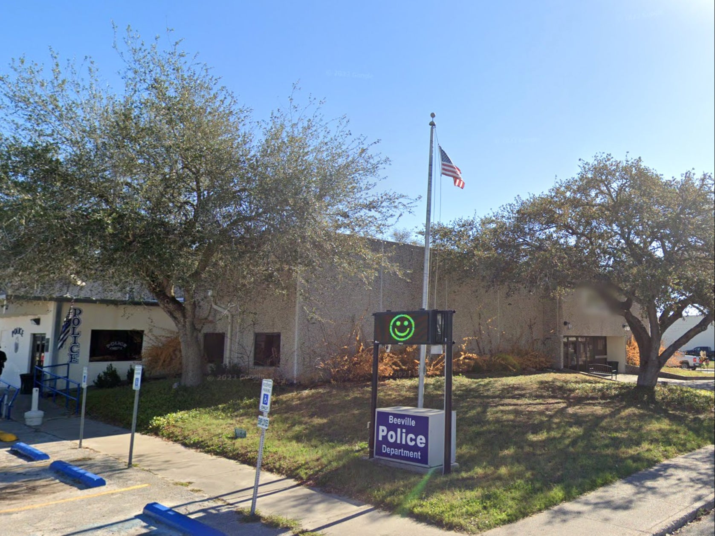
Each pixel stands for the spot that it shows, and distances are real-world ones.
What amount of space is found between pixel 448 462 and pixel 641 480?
2851 mm

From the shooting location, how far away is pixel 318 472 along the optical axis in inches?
325

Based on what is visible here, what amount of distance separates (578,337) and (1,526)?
2654cm

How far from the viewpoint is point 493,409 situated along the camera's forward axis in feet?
41.7

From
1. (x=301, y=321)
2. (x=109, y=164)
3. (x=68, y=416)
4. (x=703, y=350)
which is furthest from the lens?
(x=703, y=350)

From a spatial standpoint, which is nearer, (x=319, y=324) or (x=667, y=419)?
(x=667, y=419)

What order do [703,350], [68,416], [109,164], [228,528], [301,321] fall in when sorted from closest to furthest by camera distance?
[228,528] → [109,164] → [68,416] → [301,321] → [703,350]

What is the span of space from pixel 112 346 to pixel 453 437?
52.2ft

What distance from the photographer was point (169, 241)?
1212cm

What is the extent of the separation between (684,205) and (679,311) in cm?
336

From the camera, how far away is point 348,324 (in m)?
18.0

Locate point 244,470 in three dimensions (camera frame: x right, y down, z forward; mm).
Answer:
(-1781, 3208, 8773)

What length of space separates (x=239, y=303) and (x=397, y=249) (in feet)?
21.8

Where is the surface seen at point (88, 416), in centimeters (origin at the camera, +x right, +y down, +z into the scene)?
(-692, 382, 1427)

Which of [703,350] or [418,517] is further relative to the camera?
[703,350]

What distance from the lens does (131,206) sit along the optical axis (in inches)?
453

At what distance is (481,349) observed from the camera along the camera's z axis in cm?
2294

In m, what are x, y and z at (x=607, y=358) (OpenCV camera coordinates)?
(13.61, 4.94, 30.20)

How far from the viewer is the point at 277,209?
41.5 feet

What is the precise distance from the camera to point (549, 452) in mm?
9242

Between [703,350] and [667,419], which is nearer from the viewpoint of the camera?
[667,419]

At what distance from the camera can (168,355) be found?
20484 millimetres

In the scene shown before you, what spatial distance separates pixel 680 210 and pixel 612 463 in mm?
7967
